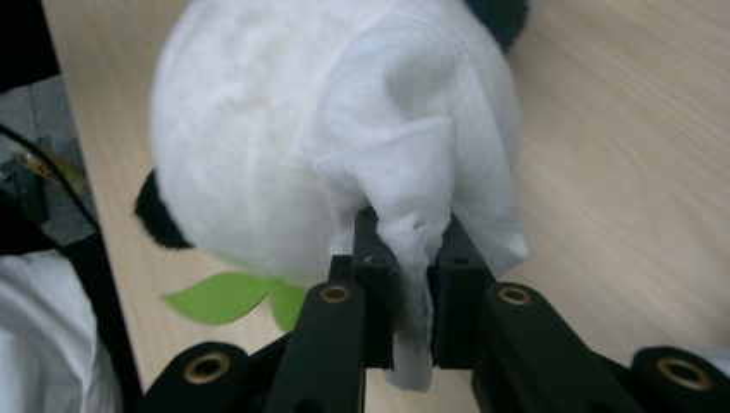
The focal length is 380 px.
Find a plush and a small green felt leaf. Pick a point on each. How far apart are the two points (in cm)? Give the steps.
Plush: pixel (336, 107), depth: about 8.7 cm
Small green felt leaf: pixel (219, 300), depth: about 18.7 cm
Offset in the image plane: about 9.6 cm
Depth offset = 18.7 - 8.7 = 10.0 cm
Total distance = sqrt(offset in the image plane^2 + depth offset^2) = sqrt(9.6^2 + 10.0^2) = 13.9 cm
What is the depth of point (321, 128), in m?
0.090
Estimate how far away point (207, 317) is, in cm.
18.3
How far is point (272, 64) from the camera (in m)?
0.095
